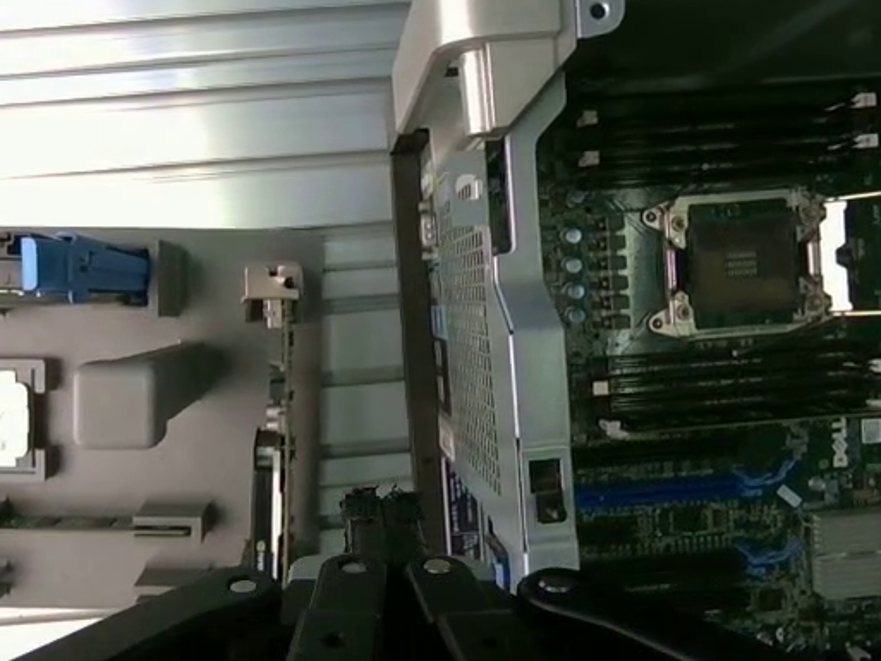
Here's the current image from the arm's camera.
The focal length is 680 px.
Where would you grab the motherboard at pixel (716, 224), its left or right side, to pull it out toward the nearest side edge of the image?
A. right
B. left
A.
Cutting the print down the middle and keeping only the left piece, would you still have most of the CPU socket?
A. yes
B. no
B.
